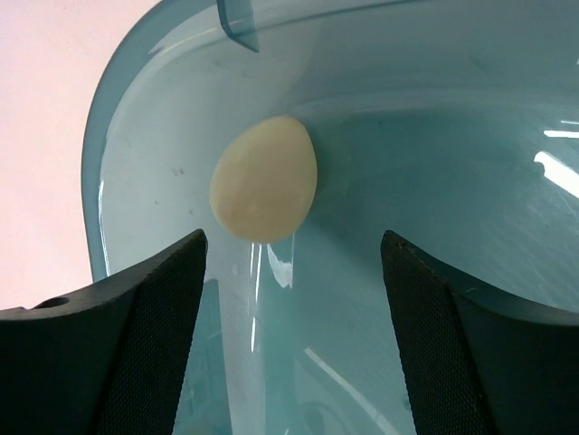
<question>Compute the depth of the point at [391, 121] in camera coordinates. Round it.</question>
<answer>Depth: 6 inches.</answer>
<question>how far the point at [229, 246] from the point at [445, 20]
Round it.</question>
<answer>Somewhere around 6 inches.</answer>
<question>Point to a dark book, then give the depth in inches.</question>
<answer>I don't see the dark book anywhere in the frame.</answer>
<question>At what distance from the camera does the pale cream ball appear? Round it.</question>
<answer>7 inches from the camera.</answer>
